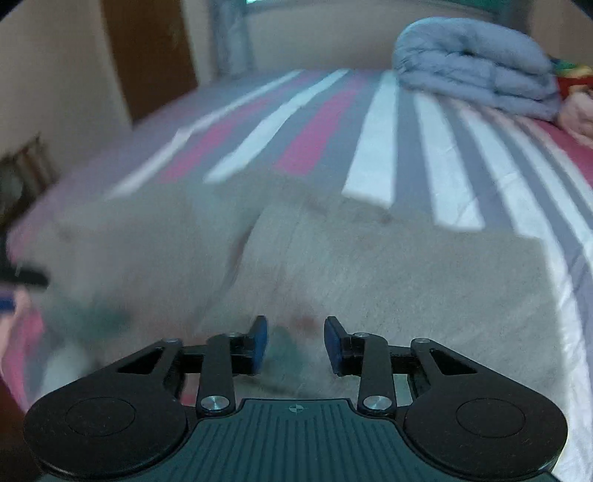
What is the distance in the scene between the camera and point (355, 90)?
2.178 feet

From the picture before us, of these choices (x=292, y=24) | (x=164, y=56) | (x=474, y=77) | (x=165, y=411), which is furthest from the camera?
(x=164, y=56)

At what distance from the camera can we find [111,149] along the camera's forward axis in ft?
2.035

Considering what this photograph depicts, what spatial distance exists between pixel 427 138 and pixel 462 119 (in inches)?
7.21

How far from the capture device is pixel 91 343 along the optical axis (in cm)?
17.7

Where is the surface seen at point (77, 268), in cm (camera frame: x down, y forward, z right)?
(1.4, 23.8, -25.1)

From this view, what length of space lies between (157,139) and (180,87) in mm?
1665

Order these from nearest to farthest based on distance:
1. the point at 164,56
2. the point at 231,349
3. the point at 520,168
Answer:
the point at 231,349, the point at 520,168, the point at 164,56

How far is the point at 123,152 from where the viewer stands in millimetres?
554

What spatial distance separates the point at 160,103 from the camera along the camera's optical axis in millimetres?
1867

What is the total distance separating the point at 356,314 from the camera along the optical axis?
0.170m

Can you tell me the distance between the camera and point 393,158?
335 millimetres

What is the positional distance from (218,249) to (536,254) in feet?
0.942

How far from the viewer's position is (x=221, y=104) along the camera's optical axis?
0.728 metres

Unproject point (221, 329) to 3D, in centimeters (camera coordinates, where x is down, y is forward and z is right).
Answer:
(4.6, 16.4, -4.8)

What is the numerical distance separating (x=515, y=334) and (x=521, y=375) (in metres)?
0.029

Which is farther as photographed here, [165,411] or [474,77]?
[474,77]

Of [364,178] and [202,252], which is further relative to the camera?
[364,178]

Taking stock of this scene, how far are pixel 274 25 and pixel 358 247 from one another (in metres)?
1.803

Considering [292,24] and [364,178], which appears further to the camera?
[292,24]

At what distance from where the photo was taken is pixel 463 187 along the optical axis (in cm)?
27.4

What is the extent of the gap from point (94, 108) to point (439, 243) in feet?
8.870

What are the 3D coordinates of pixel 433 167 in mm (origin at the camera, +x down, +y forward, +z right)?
(-112, 310, 171)
